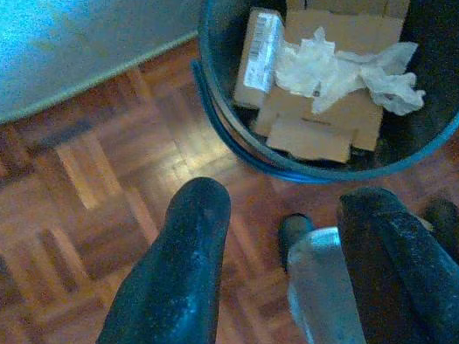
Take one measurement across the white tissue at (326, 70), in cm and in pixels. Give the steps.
Physical size ≈ 17.0 cm
Opposite edges: (275, 70), (404, 71)
Size in the image = sqrt((404 - 275)^2 + (71 - 70)^2) = 129 px
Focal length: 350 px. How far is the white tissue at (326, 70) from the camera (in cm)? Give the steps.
Distance = focal length * physical size / size in the image = 350 * 17.0 / 129 = 46.1 cm
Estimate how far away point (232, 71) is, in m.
0.468
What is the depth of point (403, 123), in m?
0.462
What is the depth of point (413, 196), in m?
0.636
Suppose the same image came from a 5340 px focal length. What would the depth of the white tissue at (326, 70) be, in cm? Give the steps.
Distance = focal length * physical size / size in the image = 5340 * 17.0 / 129 = 703.7 cm
